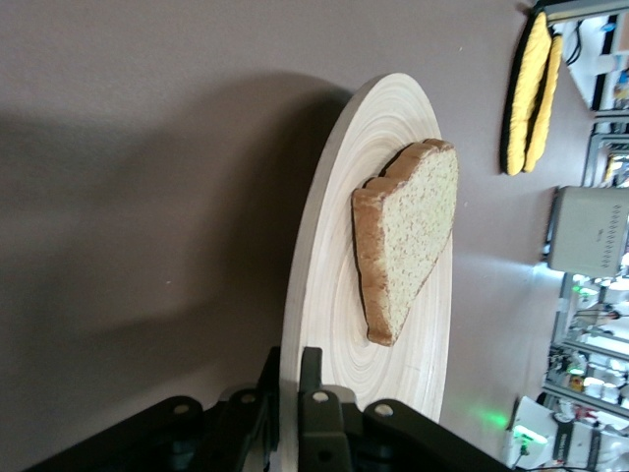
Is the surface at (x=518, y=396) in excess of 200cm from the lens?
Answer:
nope
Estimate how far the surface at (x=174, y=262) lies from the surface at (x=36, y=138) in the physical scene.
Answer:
7.2cm
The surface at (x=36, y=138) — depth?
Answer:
12.8cm
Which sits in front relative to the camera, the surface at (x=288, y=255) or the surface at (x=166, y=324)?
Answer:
the surface at (x=166, y=324)
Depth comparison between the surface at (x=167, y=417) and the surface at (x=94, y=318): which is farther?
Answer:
the surface at (x=94, y=318)
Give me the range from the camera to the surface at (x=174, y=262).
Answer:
17.6cm
